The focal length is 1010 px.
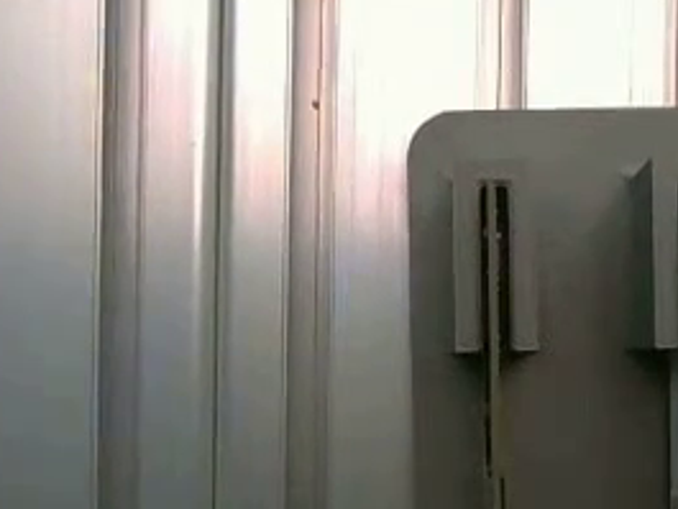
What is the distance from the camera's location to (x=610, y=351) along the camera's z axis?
7.83 inches

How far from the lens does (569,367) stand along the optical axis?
7.87 inches

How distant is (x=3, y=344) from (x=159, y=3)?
79 millimetres

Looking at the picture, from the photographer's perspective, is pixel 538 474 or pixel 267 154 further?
pixel 267 154

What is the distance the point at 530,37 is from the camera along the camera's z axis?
216mm

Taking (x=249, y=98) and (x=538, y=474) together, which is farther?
(x=249, y=98)

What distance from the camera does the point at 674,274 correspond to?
17.9 cm

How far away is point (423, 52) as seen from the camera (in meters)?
0.218

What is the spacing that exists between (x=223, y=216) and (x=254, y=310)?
0.070ft

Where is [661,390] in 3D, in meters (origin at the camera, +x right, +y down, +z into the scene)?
(0.065, 0.027, 0.197)

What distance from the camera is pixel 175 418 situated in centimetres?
21.5

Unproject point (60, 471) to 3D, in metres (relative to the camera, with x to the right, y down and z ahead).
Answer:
(-0.058, 0.046, 0.216)

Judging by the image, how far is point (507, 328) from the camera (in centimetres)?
18.5

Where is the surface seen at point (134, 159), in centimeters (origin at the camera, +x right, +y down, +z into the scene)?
(-4.3, -2.0, 22.4)

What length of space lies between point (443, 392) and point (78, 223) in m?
0.085

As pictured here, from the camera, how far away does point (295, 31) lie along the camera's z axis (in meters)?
0.226

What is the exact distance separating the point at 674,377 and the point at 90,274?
0.122 m

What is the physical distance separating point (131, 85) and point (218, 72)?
0.019 meters

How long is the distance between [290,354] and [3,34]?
0.091 m

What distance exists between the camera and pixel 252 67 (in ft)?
0.729
